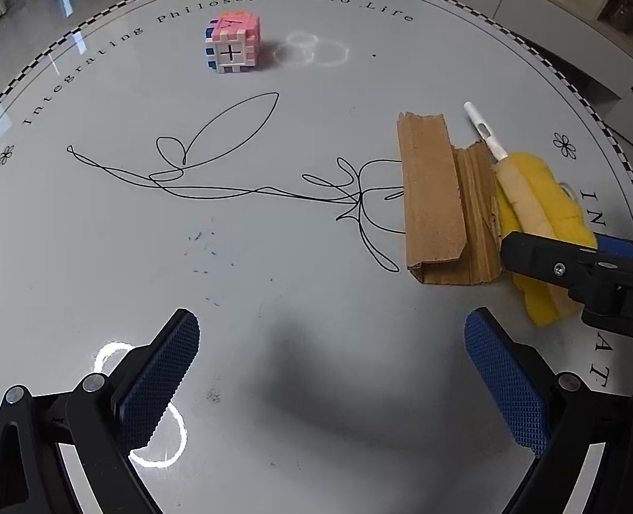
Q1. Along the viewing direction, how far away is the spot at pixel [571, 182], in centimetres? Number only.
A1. 21.2

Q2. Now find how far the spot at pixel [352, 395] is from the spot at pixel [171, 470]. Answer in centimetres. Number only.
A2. 10.2

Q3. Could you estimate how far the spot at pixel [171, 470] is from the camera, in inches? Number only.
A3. 5.1

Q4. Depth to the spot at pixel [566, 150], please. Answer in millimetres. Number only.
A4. 227

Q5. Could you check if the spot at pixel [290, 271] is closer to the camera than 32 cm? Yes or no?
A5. yes

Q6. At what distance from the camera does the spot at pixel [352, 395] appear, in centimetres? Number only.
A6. 15.1

